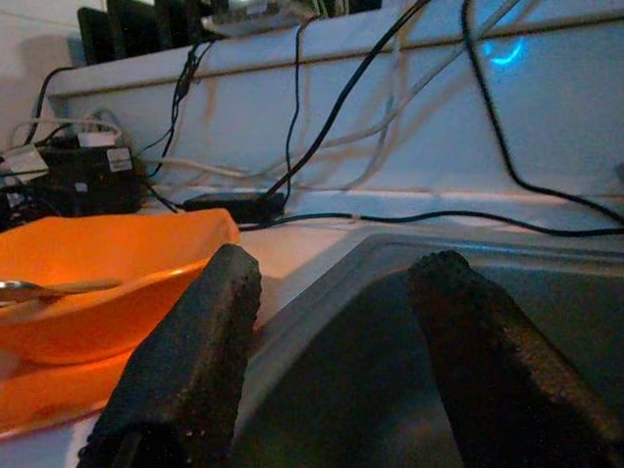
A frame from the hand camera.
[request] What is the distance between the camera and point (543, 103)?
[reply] Somewhere near 37 cm.
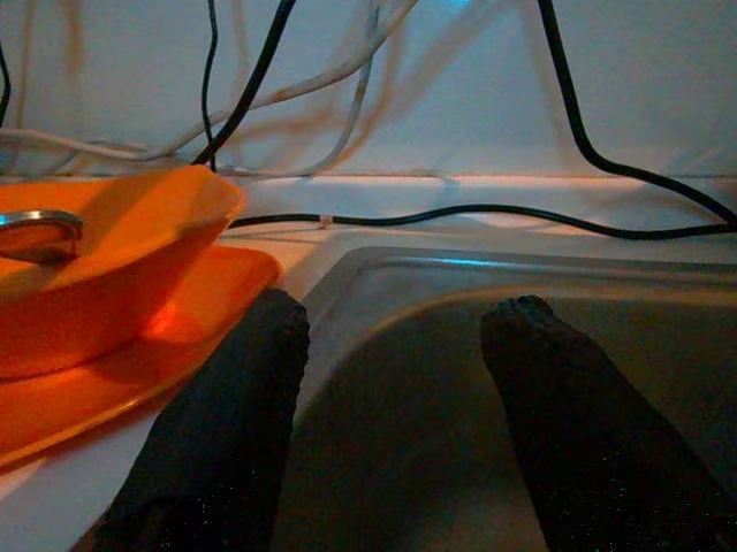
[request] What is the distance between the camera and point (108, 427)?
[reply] Somewhere near 16 cm.
